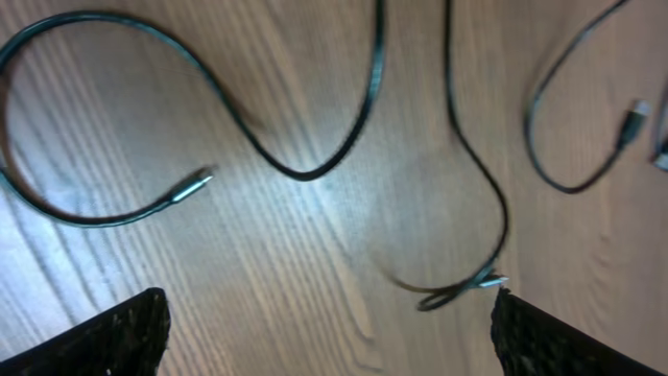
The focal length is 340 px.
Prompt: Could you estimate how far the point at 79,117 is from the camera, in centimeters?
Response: ~19.8 centimeters

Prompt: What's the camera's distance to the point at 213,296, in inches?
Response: ~9.9 inches

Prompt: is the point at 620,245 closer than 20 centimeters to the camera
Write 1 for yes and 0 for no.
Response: 0

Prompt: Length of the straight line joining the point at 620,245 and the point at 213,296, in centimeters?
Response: ~43.2 centimeters

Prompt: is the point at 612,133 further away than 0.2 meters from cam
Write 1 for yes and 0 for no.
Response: 1

